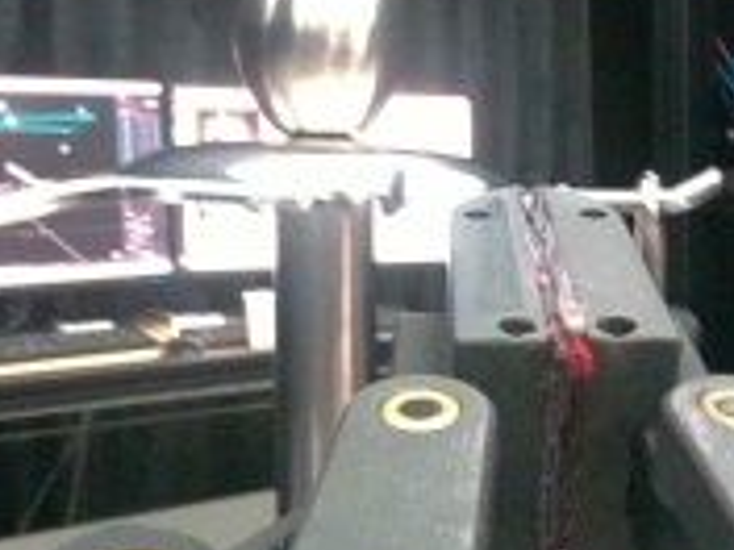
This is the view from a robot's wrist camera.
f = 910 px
Which is at a greater distance from the camera, the rack post at pixel (x=323, y=343) or point (x=189, y=314)?
Answer: Point (x=189, y=314), I'd say.
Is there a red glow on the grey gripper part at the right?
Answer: Yes, a small red glow shows on it.
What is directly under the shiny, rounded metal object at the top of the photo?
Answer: A dark, disc-like piece with a bright shine
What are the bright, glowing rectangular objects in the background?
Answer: Computer monitors
